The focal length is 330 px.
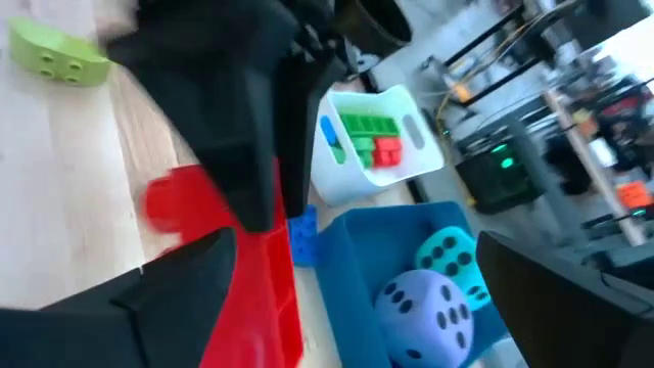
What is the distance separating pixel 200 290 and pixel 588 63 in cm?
365.3

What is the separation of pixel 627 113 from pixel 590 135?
1.308 ft

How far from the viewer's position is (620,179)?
2.624 m

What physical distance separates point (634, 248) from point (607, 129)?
969mm

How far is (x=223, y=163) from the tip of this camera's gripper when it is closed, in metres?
0.056

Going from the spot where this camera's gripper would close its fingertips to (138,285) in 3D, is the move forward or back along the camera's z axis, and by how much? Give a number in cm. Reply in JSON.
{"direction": "back", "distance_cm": 4.3}

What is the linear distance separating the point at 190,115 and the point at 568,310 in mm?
122

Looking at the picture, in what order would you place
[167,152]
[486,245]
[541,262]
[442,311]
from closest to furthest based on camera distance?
[541,262] < [486,245] < [167,152] < [442,311]

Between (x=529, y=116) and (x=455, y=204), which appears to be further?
(x=529, y=116)

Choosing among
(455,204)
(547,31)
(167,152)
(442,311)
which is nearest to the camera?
(167,152)

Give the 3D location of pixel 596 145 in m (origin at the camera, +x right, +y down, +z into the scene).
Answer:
(2.087, -0.304, 2.563)

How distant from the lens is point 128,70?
0.112 m

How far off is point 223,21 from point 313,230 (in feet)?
0.890

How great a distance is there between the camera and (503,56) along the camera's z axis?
128.48 inches

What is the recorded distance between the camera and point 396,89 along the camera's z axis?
0.495 metres

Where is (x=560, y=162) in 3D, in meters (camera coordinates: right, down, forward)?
(2.043, -0.200, 2.899)

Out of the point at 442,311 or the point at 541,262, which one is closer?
the point at 541,262

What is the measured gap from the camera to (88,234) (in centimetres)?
23.6

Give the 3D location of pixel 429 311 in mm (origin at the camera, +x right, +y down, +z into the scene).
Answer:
(99, 122, 321)

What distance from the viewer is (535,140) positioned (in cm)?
294.9

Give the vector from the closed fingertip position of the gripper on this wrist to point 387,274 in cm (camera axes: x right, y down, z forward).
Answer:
(6.6, 9.5, 31.4)

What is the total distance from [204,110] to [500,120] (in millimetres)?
3247

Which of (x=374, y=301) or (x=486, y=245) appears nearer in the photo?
(x=486, y=245)

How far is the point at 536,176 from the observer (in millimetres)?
2555

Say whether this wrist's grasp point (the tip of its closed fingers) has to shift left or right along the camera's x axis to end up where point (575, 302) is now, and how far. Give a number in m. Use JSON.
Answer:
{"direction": "right", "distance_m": 0.042}

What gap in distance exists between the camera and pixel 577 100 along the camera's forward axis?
9.223 feet

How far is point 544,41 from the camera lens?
109.97 inches
